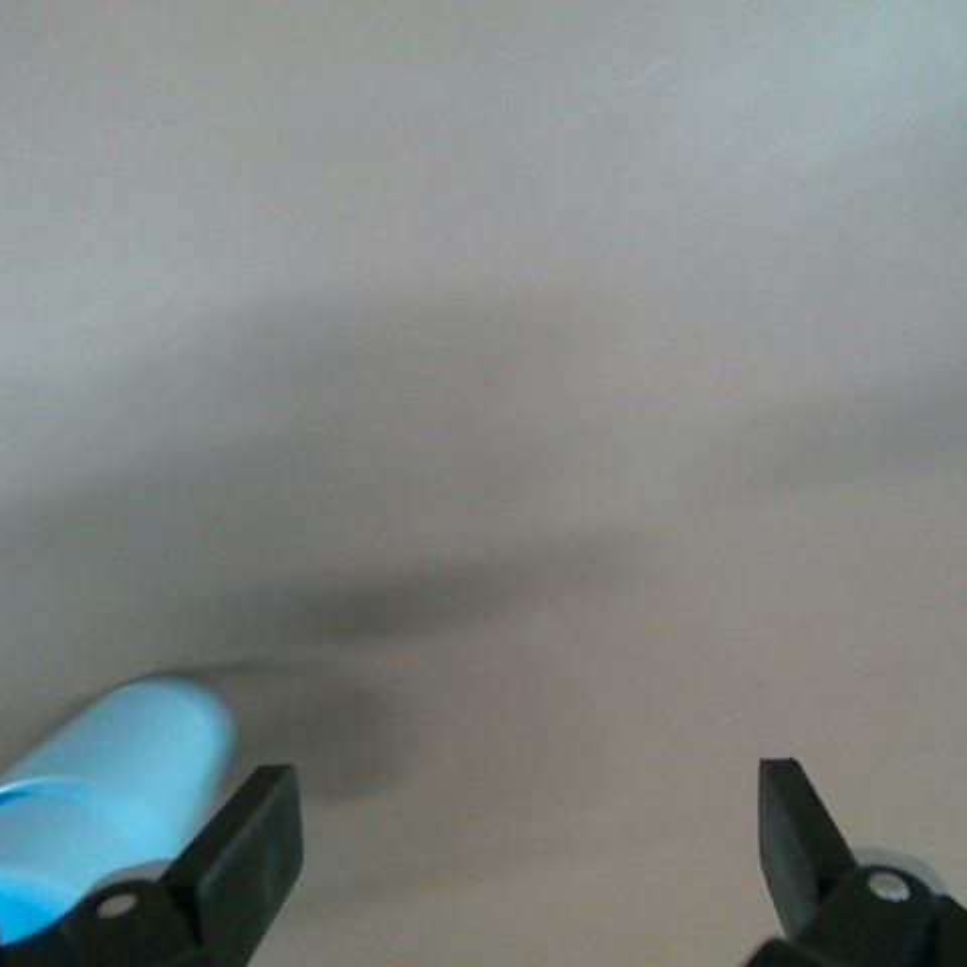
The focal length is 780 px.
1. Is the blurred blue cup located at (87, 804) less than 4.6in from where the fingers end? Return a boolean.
False
